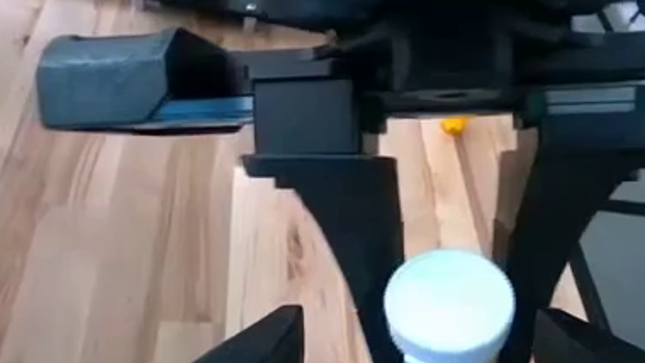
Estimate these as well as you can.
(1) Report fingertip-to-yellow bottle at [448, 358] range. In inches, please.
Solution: 0.2 inches
